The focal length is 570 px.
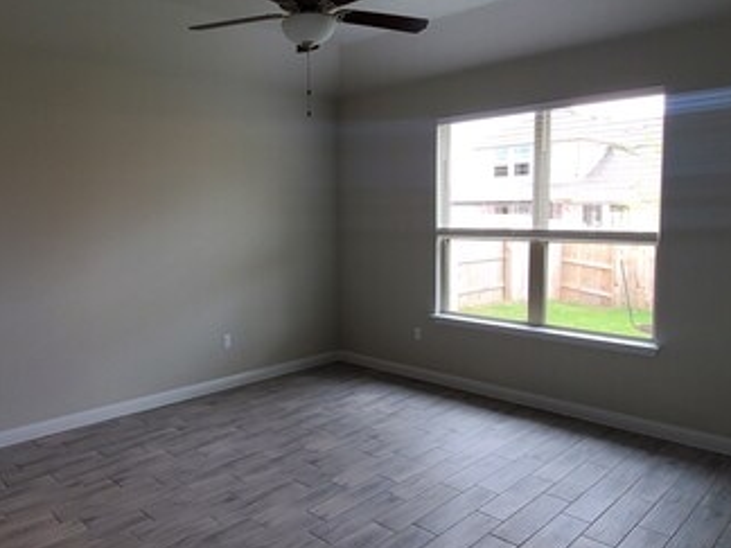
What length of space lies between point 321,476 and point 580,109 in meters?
3.27

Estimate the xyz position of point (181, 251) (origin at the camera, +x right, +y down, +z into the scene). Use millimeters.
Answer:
(-1606, -190, 4690)

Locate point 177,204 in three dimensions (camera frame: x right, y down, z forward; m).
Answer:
(-1.62, -0.59, 4.62)

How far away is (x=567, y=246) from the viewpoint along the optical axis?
4.73 metres

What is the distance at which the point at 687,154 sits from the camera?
4.02m

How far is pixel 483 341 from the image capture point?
5.08 meters

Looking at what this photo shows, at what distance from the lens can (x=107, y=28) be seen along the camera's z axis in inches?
146

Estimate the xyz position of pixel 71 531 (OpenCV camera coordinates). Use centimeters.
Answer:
(-151, 131, 271)

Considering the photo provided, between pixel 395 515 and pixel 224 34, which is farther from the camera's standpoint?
pixel 224 34

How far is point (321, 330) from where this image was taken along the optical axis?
598 cm

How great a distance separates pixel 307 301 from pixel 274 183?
1.25 metres

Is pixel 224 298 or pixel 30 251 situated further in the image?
pixel 224 298

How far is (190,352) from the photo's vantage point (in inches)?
189

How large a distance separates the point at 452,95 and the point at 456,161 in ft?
1.88

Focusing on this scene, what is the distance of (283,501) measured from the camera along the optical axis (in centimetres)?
310

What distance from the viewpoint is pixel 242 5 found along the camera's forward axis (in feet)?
12.5

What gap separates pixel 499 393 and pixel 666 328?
4.51 ft

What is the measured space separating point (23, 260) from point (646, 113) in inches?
176

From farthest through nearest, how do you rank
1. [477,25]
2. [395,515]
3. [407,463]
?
[477,25] > [407,463] > [395,515]

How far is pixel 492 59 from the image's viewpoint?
4749 mm

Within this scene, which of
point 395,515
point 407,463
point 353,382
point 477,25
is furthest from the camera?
point 353,382

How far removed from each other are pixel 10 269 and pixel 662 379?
15.0ft

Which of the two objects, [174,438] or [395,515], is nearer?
[395,515]
